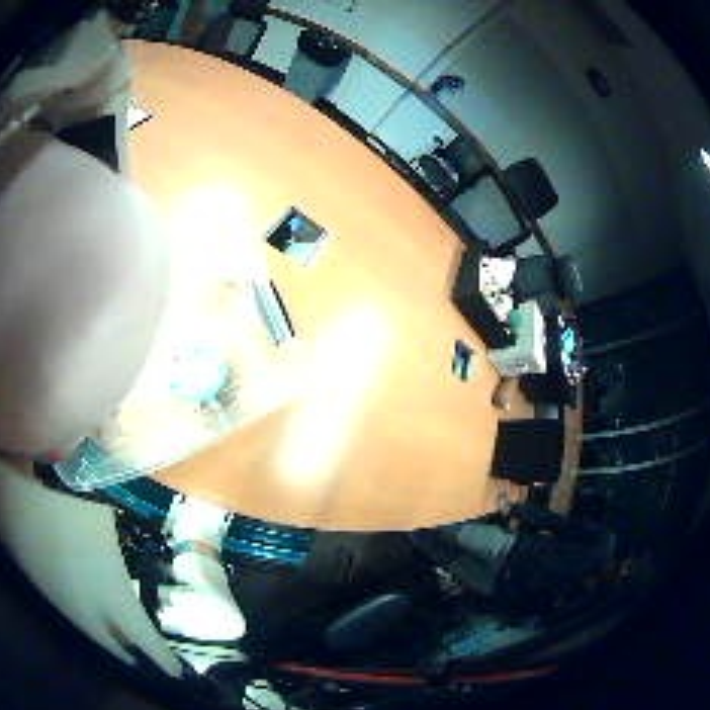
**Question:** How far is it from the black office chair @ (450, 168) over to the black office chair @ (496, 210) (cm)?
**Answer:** 69 centimetres

